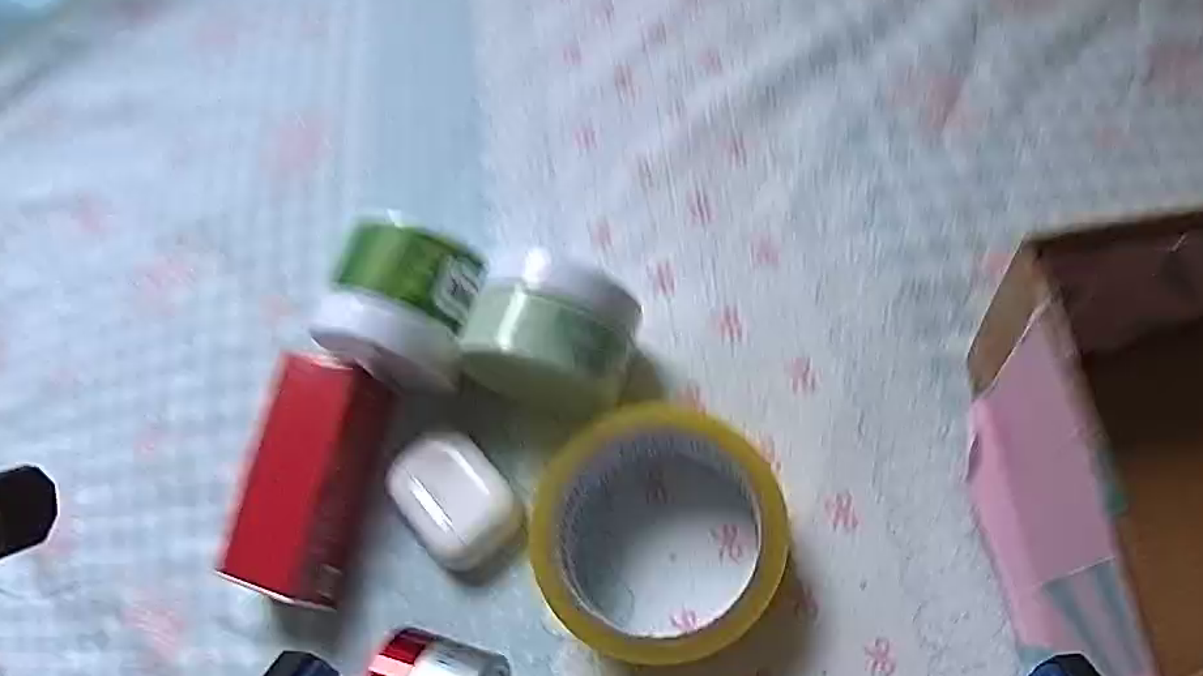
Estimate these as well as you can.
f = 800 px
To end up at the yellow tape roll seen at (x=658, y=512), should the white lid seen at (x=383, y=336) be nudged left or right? right
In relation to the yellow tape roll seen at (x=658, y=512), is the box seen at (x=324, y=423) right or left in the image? left
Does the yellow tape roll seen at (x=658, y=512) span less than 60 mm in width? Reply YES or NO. NO
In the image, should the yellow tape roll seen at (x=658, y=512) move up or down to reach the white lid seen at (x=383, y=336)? up
